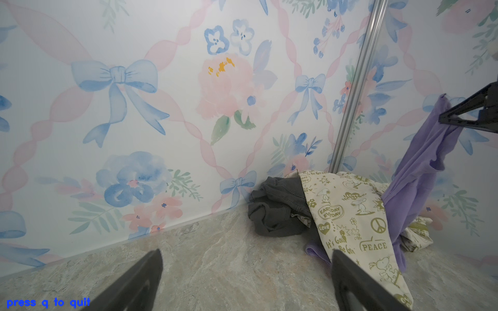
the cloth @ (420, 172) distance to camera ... 33.7 centimeters
